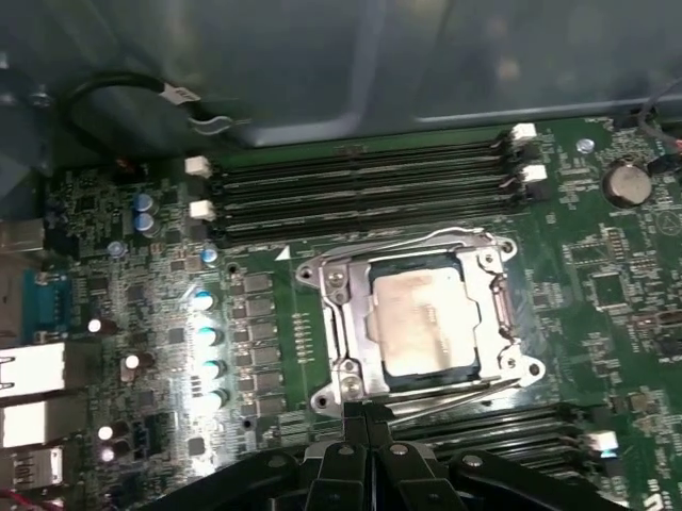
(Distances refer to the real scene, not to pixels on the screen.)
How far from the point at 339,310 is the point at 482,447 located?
3.22 inches

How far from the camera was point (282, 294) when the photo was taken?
187mm

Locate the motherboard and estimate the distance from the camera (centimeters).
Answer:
[597,276], 19.7 centimeters

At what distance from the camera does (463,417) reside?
0.179m

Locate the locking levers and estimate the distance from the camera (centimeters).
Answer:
(456, 401), 18.1 centimeters

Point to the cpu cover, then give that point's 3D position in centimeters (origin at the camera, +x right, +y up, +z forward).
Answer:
[491, 309], at (6.7, -2.1, 18.5)

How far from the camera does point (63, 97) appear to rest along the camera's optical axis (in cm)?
14.2

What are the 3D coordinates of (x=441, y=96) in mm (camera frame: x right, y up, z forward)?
(45, 72, 184)

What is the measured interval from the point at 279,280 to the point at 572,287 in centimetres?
13.5

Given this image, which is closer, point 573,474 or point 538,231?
point 573,474

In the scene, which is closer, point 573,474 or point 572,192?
point 573,474

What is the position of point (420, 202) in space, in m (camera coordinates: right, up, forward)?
(0.038, 0.027, 0.198)

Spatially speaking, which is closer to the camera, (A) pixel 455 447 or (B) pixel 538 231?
(A) pixel 455 447

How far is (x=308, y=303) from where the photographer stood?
18.7 centimetres

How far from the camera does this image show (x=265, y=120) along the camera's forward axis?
0.189 meters

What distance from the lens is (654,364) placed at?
19.1 centimetres

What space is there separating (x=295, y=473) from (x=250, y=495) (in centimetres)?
1.3

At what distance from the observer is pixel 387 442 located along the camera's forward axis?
122 mm

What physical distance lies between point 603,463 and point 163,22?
0.221m

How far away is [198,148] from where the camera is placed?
7.68 inches
